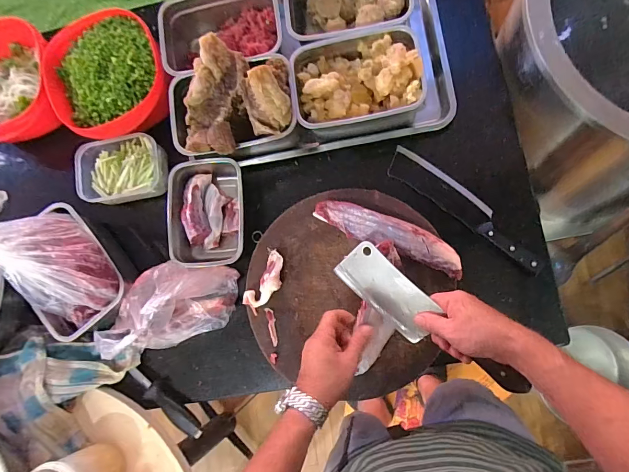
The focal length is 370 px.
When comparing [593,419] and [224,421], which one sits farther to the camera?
[224,421]

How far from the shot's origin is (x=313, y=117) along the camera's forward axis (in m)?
0.617

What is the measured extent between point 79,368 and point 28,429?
0.122m

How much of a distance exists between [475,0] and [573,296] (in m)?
0.967

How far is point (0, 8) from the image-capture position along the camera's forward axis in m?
1.961

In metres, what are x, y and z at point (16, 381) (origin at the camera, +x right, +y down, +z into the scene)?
(-0.481, 0.239, 0.634)

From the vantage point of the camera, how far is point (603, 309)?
1.081 m

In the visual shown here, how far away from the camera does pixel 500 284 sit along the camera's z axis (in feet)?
1.860

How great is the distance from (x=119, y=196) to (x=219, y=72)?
29.3 centimetres

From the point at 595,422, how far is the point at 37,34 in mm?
1040

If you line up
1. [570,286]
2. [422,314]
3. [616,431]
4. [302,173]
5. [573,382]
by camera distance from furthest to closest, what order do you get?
[570,286] → [302,173] → [422,314] → [573,382] → [616,431]

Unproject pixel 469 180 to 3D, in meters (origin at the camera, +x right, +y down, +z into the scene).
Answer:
(0.265, -0.094, 0.602)

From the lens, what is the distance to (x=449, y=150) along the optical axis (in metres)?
0.616

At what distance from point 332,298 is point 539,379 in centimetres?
31.3

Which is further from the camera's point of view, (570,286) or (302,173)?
(570,286)

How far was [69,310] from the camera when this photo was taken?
2.047 feet

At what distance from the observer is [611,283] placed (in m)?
1.064

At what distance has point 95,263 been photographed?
0.598 metres

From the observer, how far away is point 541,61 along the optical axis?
53.2 centimetres

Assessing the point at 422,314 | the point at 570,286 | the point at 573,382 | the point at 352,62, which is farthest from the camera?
the point at 570,286

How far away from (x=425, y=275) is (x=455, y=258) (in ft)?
0.169

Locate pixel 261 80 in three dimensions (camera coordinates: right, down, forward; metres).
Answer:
(-0.072, -0.220, 0.537)
